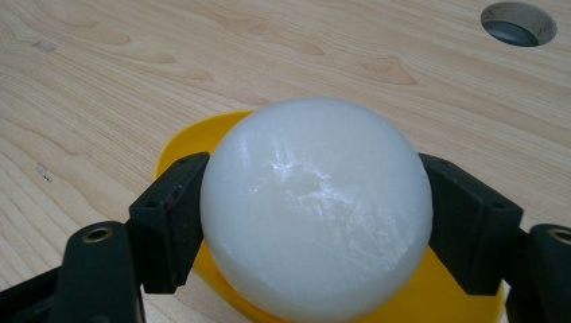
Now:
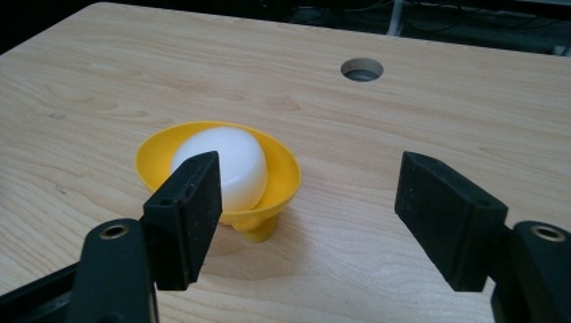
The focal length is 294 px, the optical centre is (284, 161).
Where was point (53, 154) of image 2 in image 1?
[36, 108]
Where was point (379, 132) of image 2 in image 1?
[557, 147]
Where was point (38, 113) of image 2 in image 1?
[18, 38]
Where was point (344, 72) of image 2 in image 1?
[482, 23]
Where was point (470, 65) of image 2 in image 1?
out of view
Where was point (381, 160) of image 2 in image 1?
[567, 204]
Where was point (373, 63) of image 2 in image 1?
[531, 14]
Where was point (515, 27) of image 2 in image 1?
out of view
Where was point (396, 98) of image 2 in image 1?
out of view
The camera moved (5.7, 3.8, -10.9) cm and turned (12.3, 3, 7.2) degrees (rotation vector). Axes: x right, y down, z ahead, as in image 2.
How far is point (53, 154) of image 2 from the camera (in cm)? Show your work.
In image 1: (36, 108)
Lens distortion: small
Corrected for the turn = (36, 108) rotated by (-12.3, -3, -7.2) degrees = (9, 204)
Shift in y = 204 − 154 = 50 px
Pixels from centre = 204 − 161 = 43 px
Depth = (focal length × move down − pixels from centre × move ahead) ÷ shift = (294 × 3.8 − 43 × (-10.9)) ÷ 50 = (1117.2 − (-468.7)) ÷ 50 = 1585.9 ÷ 50 = 31.7 cm
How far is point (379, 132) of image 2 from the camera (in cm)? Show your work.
In image 1: (557, 147)
Lens distortion: small
Corrected for the turn = (557, 147) rotated by (-12.3, -3, -7.2) degrees = (530, 178)
Shift in x = 530 − 379 = 151 px
Pixels from centre = 530 − 284 = 246 px
Depth = (focal length × move right − pixels from centre × move ahead) ÷ shift = (294 × 5.7 − 246 × (-10.9)) ÷ 151 = (1675.8 − (-2681.4)) ÷ 151 = 4357.2 ÷ 151 = 28.9 cm
